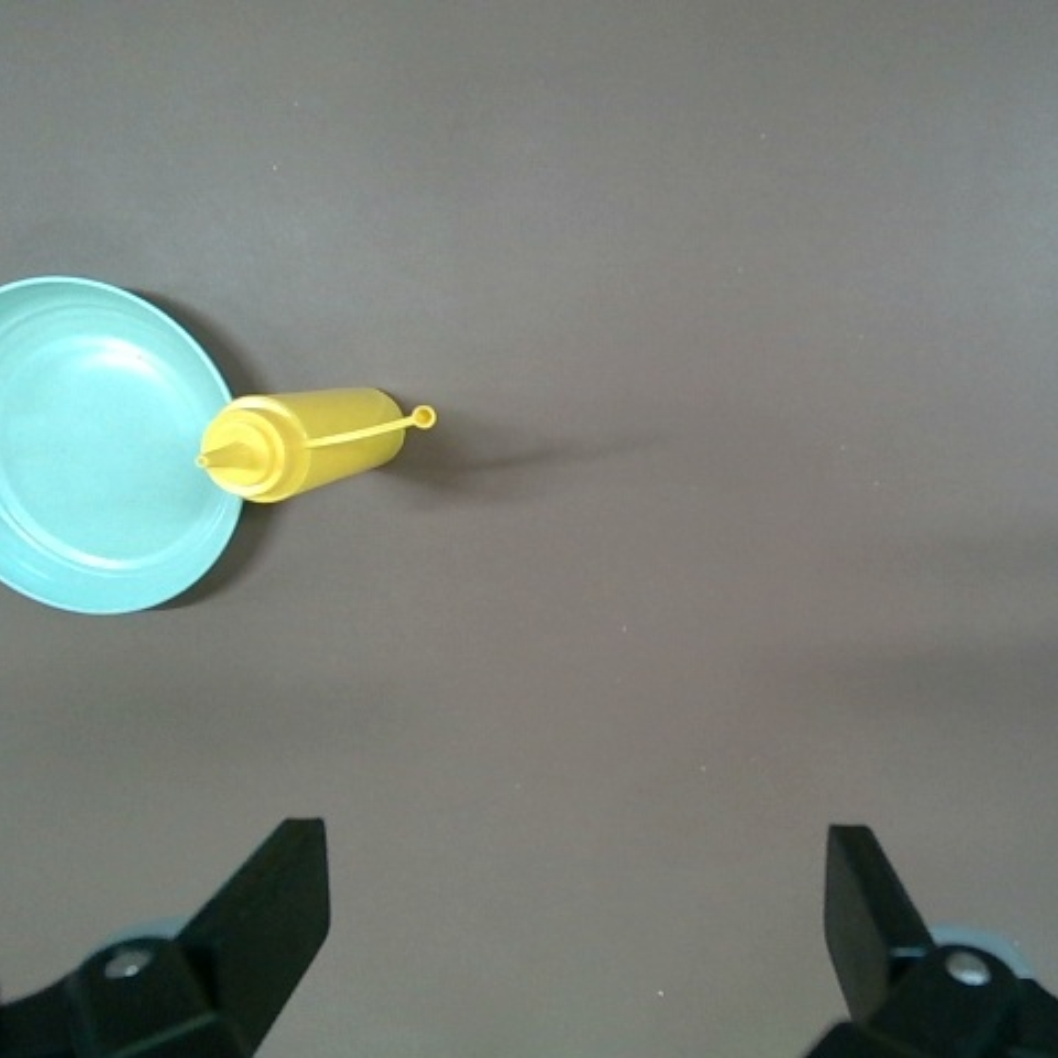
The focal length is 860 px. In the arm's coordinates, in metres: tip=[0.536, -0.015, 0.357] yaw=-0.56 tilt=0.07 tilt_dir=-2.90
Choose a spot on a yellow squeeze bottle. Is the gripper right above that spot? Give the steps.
Yellow squeeze bottle: pixel (278, 446)
Going straight down, the gripper lands at: (646, 531)
Error right in the picture ≈ -0.156 m
Error up in the picture ≈ 0.064 m
Picture right, in the arm's axes = (cos(yaw), sin(yaw)) = (cos(-0.56), sin(-0.56)) = (0.847, -0.531)
Picture up, in the arm's axes = (-sin(yaw), cos(yaw)) = (0.531, 0.847)
Move = error right × picture right + error up × picture up = -0.156 × (0.847, -0.531) + 0.064 × (0.531, 0.847) = (-0.098, 0.137) m
New position = tip + move = (0.536, -0.015) + (-0.098, 0.137) = (0.438, 0.122) m
Distance to move = √((-0.098)² + 0.137²) = 0.168 m
Lined up (within 0.02 m)? 0.168 ≥ 0.02, so no
